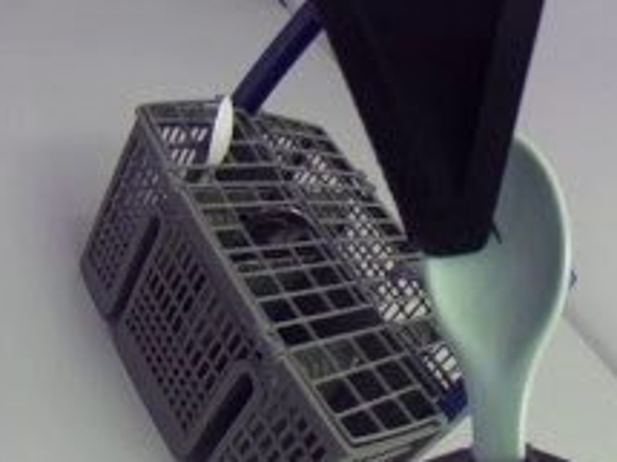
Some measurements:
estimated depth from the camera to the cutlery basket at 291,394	0.264 meters
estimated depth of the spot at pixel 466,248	0.102 meters
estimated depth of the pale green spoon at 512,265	0.103 meters
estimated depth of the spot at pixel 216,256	0.295 meters
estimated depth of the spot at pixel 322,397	0.267 meters
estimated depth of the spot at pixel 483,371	0.101 meters
